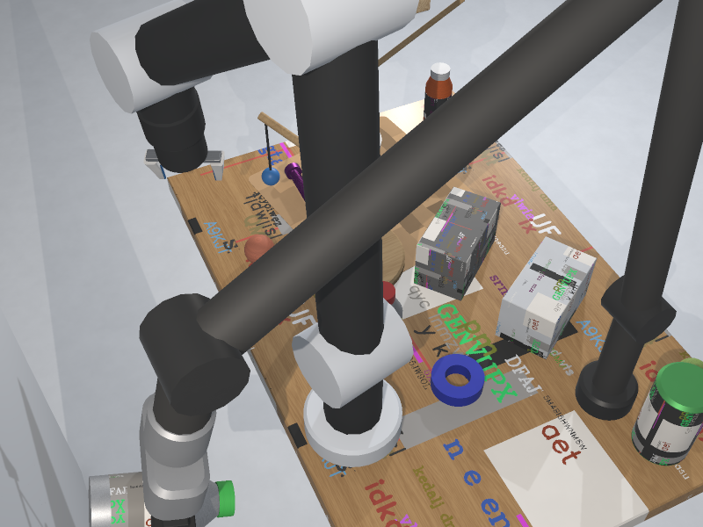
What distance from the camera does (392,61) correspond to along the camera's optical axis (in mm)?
2738

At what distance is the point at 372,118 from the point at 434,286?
518 mm

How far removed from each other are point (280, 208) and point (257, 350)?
10.26 inches

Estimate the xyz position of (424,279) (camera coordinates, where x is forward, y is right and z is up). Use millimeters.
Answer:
(1173, 100, -22)

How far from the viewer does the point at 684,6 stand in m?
0.622

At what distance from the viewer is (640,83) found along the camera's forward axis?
265.5 cm

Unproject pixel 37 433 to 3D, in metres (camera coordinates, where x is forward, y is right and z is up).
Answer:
(1.286, -0.467, -0.253)

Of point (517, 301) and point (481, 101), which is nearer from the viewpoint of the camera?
point (481, 101)

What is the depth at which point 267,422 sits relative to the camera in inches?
73.48

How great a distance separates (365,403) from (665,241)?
35.8cm

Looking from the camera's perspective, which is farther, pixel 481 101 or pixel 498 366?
pixel 498 366

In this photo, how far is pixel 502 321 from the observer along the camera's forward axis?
1.104m

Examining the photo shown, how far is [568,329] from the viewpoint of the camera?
1.136m

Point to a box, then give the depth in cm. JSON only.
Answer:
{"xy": [456, 243], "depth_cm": 113.2}

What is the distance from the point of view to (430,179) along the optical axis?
21.40 inches

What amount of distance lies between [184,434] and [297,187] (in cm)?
74.3

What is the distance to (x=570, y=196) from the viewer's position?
7.635 ft

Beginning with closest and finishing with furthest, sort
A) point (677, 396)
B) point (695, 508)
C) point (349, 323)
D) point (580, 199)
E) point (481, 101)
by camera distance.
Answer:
point (481, 101) → point (349, 323) → point (677, 396) → point (695, 508) → point (580, 199)
